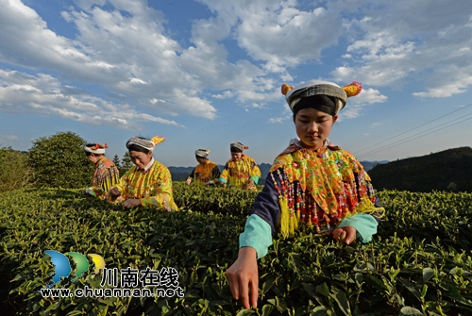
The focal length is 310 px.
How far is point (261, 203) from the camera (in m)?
1.097
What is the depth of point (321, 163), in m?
1.275
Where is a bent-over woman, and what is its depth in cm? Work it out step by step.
Pixel: (144, 178)
Edge pixels: (141, 137), (147, 207)
Span in the image = √((147 - 141)² + (207 - 137)²) = 70 px
Actual span ≈ 62.0 cm
Distance from the camera = focal length × actual span / span in the image = 310 × 62.0 / 70 = 274.6 cm
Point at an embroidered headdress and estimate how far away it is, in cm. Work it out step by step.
Pixel: (320, 94)
Edge pixels: (282, 93), (360, 91)
Span in the image = √((360 - 282)² + (93 - 91)²) = 78 px
Actual span ≈ 29.6 cm
Distance from the camera = focal length × actual span / span in the image = 310 × 29.6 / 78 = 117.6 cm
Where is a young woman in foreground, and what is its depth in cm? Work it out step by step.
Pixel: (307, 186)
Edge pixels: (254, 305), (354, 82)
Span in the image = √((354 - 254)² + (305 - 82)²) = 244 px
Actual span ≈ 95.8 cm
Distance from the camera = focal length × actual span / span in the image = 310 × 95.8 / 244 = 121.7 cm
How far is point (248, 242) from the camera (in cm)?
92.4
